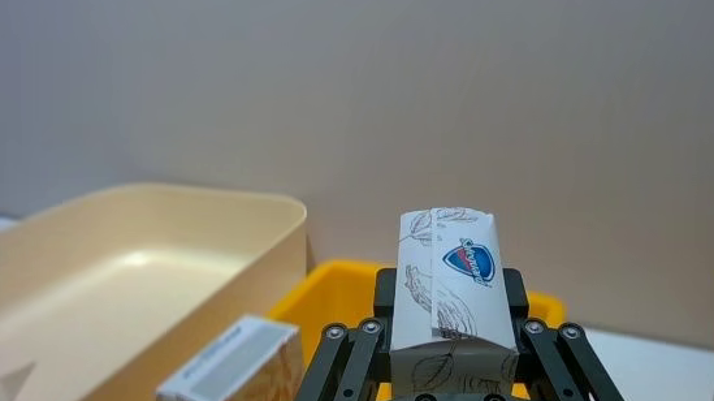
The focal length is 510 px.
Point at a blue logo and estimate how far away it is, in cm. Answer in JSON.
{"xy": [470, 258], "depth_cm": 15.9}
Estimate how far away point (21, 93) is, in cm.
59.2
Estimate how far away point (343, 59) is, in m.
0.425
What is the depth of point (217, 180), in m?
0.522
